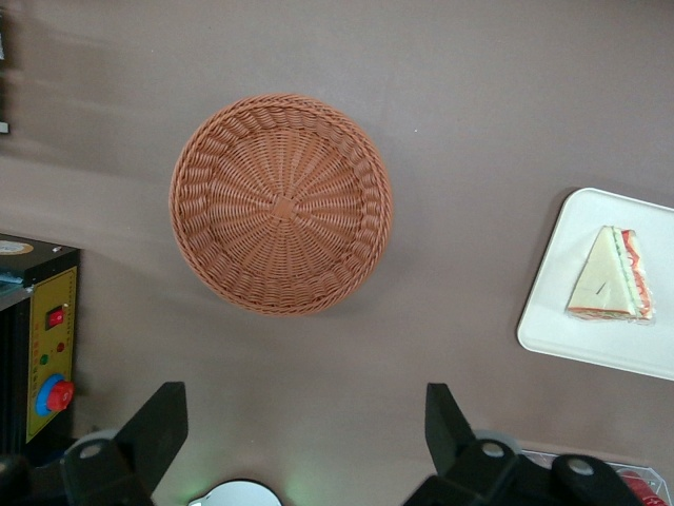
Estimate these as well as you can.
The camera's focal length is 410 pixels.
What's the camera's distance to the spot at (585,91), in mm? Somewhere near 562 mm.
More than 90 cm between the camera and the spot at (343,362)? No.
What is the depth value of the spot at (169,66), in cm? The camera is 53.8 cm from the spot at (169,66).
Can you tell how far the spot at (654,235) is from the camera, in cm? Roughly 61.6 cm from the viewpoint.
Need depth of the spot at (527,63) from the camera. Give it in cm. Estimated at 55.1 cm.
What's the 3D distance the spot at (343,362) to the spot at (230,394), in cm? Best guess: 19.3 cm.
